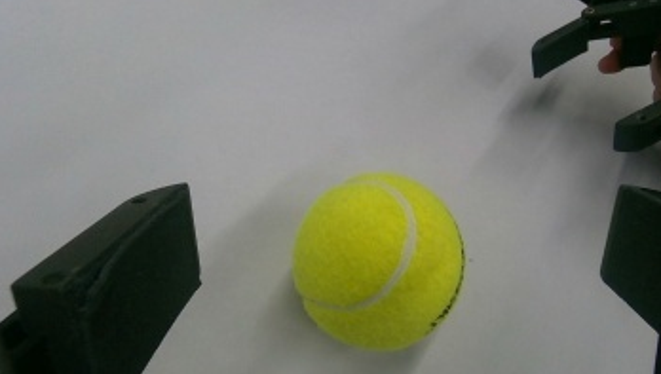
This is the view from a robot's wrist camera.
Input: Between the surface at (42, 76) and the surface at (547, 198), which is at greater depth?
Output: The surface at (547, 198).
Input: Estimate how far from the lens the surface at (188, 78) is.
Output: 227 millimetres.
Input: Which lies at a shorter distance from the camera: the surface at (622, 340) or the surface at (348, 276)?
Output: The surface at (348, 276).
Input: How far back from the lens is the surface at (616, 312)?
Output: 220 millimetres.
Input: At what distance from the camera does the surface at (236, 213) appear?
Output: 193 millimetres.
